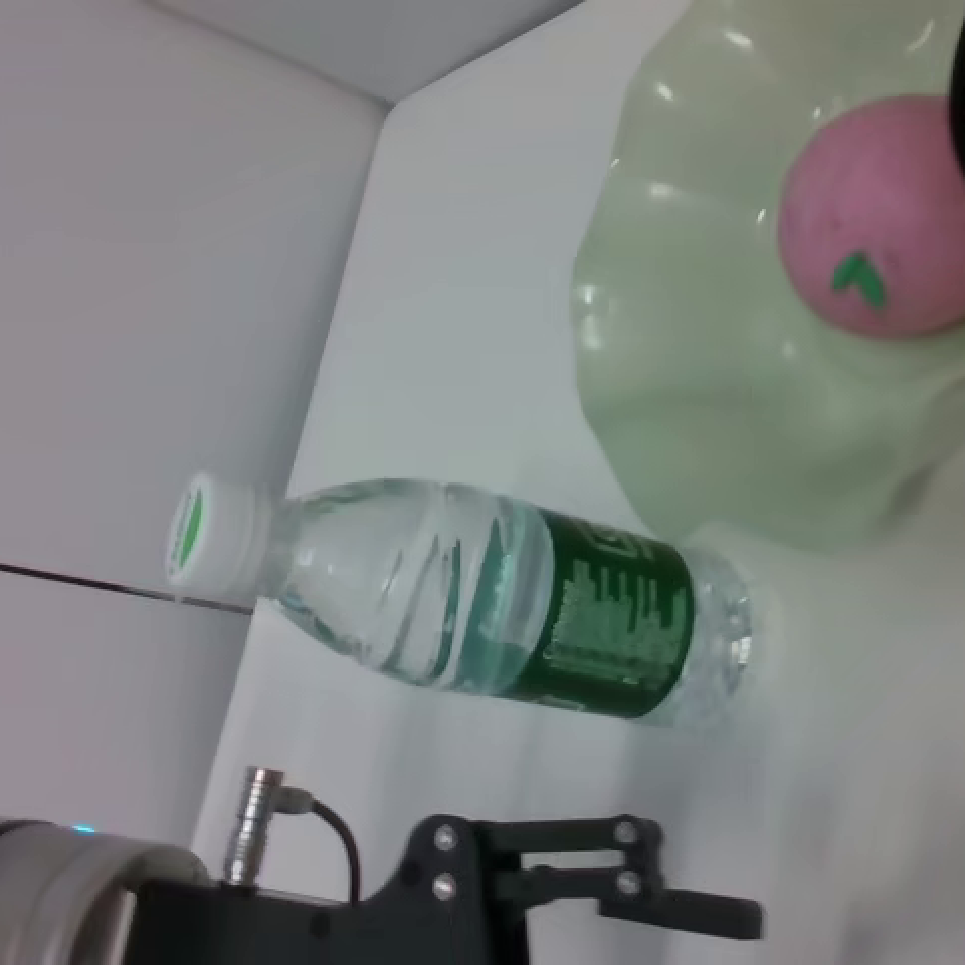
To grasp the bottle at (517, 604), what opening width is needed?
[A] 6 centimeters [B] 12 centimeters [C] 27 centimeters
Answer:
A
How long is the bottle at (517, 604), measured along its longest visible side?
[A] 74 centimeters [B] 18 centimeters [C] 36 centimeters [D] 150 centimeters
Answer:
B
